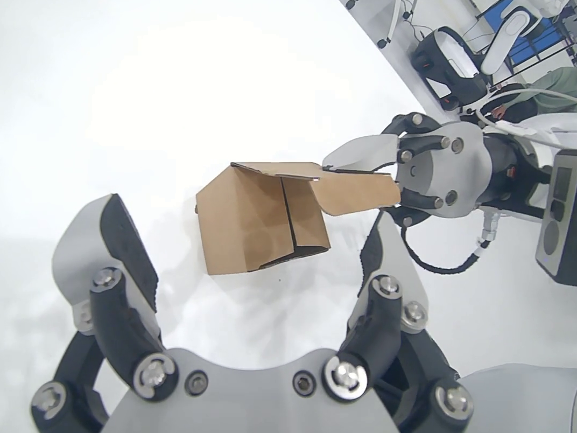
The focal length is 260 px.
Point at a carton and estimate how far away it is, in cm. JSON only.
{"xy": [250, 231], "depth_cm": 18.7}
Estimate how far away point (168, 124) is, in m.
0.27
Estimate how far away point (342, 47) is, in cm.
48.3
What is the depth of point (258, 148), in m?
0.32
